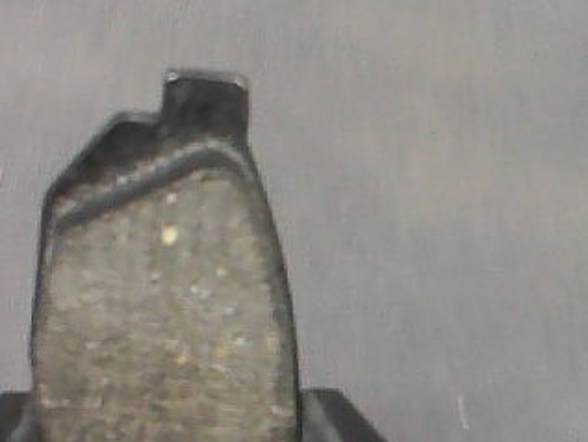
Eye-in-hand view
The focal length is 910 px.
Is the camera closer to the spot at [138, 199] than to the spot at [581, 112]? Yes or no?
yes
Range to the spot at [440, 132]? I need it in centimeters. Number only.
25.4
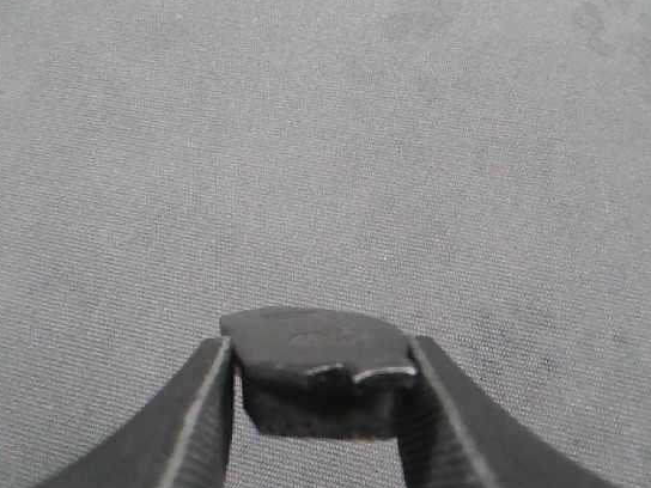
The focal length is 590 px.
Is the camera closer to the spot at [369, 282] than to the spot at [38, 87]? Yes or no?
yes
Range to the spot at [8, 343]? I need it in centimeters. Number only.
28.6
